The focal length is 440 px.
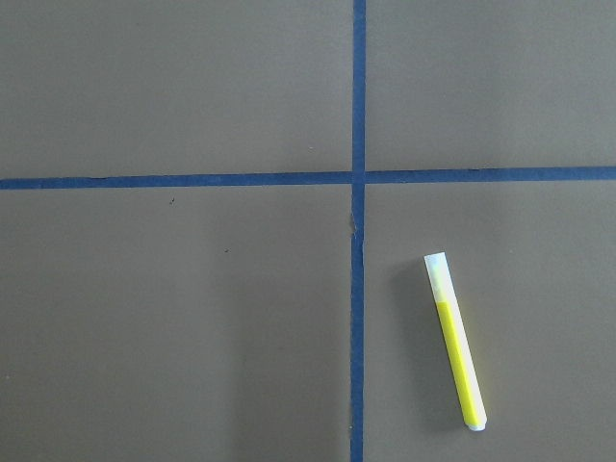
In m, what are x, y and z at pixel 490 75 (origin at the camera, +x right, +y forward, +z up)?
(0.140, 0.344, 0.119)

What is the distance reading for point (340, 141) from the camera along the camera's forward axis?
360 mm

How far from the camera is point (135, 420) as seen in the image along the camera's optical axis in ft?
1.243

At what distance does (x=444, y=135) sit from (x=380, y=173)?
5.7 centimetres

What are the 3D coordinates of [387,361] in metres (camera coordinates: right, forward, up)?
(0.061, 0.348, -0.103)

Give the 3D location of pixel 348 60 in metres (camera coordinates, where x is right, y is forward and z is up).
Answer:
(0.032, 0.362, 0.138)

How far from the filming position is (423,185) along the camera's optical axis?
349 mm

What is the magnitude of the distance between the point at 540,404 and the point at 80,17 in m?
0.503

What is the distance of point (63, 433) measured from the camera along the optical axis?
38.9 centimetres

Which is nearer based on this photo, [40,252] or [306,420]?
[306,420]

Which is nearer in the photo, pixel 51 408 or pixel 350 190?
pixel 350 190

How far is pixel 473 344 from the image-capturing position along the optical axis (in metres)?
0.339

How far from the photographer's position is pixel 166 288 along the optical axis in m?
0.379

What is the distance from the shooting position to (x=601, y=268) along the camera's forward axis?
0.327m

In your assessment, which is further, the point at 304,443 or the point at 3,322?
the point at 3,322

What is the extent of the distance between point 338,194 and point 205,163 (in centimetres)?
11.7

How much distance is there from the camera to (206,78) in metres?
0.380

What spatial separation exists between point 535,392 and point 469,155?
0.606 feet

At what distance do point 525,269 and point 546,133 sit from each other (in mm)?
105

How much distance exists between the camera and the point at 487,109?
0.343 m
